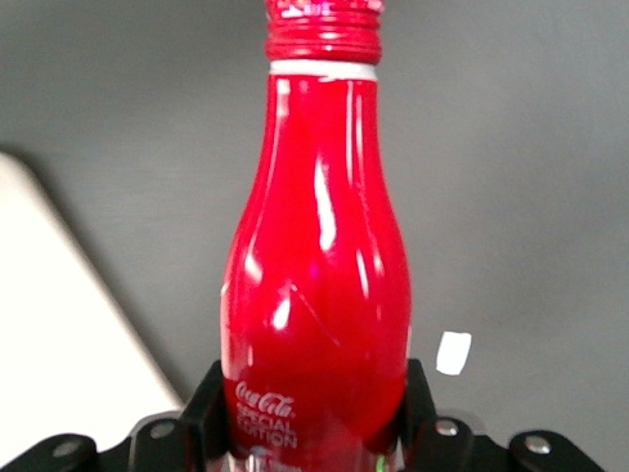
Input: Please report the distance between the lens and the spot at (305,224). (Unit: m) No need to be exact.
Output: 0.10
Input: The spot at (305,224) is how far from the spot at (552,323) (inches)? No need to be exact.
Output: 10
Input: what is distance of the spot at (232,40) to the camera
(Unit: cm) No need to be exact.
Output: 29
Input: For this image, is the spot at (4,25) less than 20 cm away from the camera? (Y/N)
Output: N
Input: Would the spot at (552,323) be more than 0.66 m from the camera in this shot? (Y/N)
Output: N
